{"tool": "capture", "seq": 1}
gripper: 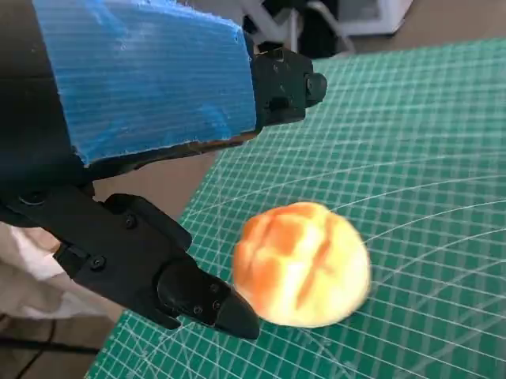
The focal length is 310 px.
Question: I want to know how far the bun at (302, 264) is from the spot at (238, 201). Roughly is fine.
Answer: 0.12 meters

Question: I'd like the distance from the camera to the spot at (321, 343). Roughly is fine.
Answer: 0.17 meters

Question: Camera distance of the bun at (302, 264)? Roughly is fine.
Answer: 0.16 meters

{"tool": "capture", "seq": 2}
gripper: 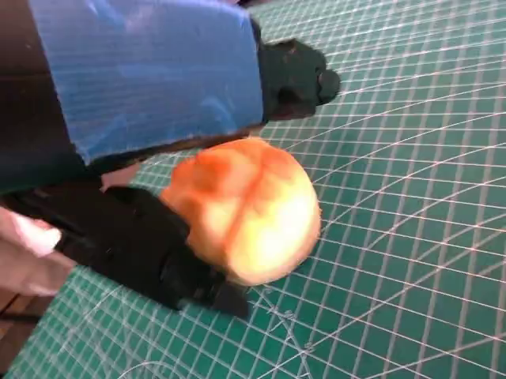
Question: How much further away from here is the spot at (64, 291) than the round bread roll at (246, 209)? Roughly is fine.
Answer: 0.09 meters

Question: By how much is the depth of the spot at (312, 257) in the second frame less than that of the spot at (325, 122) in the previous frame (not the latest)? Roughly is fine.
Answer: 0.13 meters

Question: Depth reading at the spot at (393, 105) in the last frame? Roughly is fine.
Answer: 0.17 meters

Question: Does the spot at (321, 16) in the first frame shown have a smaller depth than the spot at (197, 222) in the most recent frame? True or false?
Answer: false

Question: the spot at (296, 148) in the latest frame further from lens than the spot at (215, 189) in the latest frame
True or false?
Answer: true

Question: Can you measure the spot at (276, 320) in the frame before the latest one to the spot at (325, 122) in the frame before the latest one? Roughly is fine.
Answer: 0.18 meters

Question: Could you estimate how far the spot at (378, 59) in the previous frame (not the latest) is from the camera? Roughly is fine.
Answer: 0.30 meters

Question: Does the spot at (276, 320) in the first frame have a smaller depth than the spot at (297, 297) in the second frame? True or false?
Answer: false

